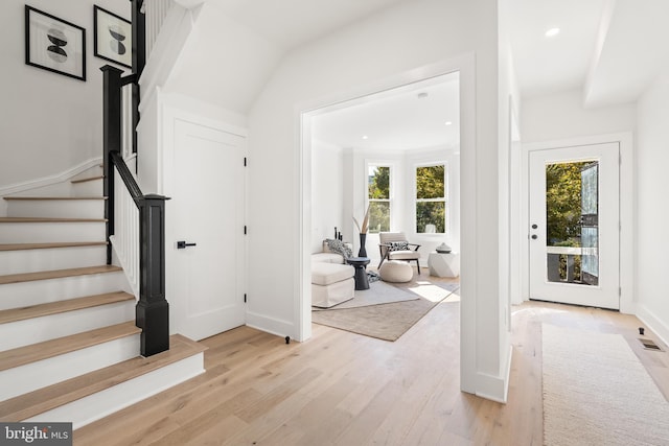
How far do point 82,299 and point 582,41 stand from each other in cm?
491

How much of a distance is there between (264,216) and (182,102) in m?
1.32

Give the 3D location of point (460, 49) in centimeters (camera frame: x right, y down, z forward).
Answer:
(86, -119, 209)

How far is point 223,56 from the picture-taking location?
2777 mm

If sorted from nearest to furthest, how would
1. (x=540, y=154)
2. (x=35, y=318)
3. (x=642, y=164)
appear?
1. (x=35, y=318)
2. (x=642, y=164)
3. (x=540, y=154)

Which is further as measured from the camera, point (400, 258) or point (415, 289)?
point (400, 258)

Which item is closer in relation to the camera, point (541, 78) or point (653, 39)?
point (653, 39)

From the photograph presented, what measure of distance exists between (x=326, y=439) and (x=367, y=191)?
631 cm

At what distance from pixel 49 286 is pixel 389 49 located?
10.1 ft

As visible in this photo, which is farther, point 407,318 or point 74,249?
point 407,318

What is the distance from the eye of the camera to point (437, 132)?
6.06 m

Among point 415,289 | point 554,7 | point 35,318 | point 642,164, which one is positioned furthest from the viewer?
point 415,289

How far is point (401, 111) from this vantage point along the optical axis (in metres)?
4.91

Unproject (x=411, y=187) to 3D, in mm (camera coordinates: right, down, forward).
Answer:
(1911, -884, 7590)

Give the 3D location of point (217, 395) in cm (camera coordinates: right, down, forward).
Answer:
(-79, 116, 206)

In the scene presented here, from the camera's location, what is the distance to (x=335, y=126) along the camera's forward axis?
577 centimetres

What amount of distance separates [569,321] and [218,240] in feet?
13.2

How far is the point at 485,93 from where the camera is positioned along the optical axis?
2.00m

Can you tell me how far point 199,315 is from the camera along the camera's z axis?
2.96m

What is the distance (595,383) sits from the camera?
220cm

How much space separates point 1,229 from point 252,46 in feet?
8.38

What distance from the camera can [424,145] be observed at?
7160mm

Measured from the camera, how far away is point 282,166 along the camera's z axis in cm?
311
